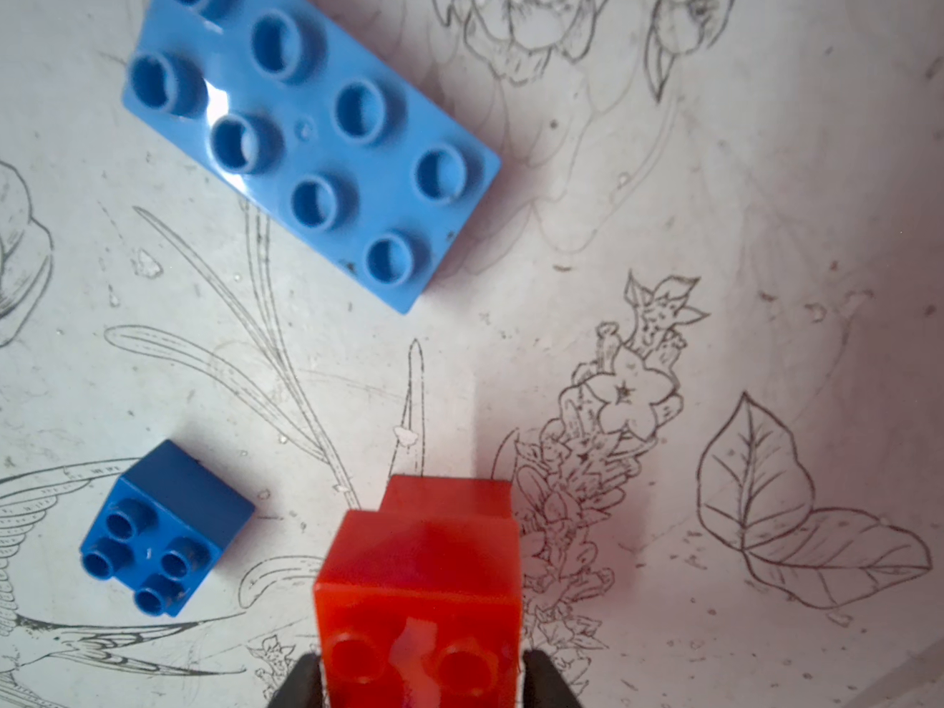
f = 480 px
Starting from the current fingertip position, how should the arm move in the gripper frame to reach the top red brick located at (419, 655)? Roughly is fine.
Answer: left 0 centimetres; up 2 centimetres; back 1 centimetre
